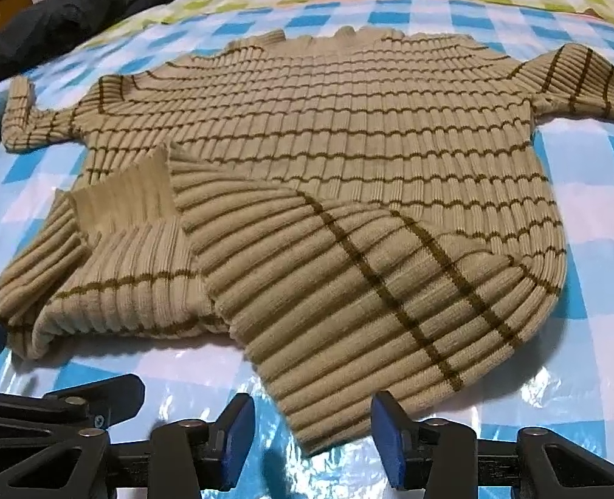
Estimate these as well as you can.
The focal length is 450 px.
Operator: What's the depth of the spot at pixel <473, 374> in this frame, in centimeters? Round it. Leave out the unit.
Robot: 17
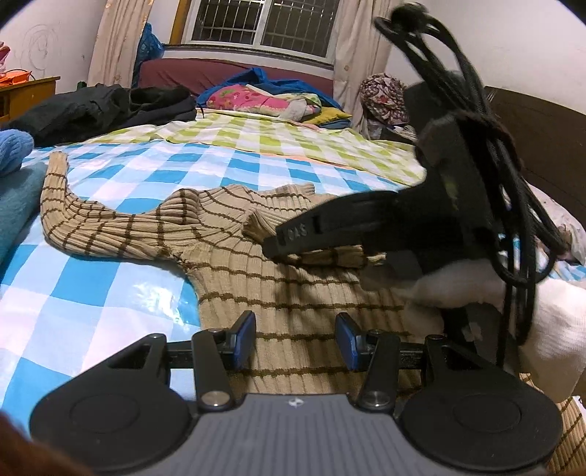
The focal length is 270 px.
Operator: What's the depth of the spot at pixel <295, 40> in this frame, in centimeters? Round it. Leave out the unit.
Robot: 186
